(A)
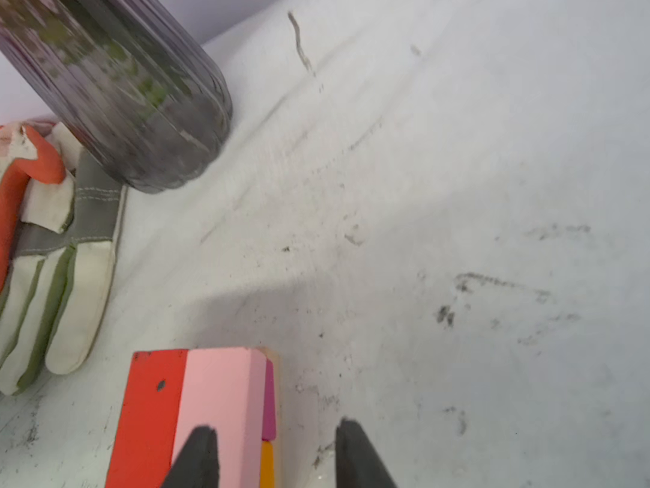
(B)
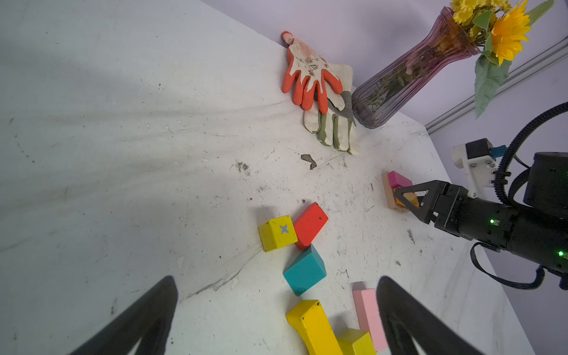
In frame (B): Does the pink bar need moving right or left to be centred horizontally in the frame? left
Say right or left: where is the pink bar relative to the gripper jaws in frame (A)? left
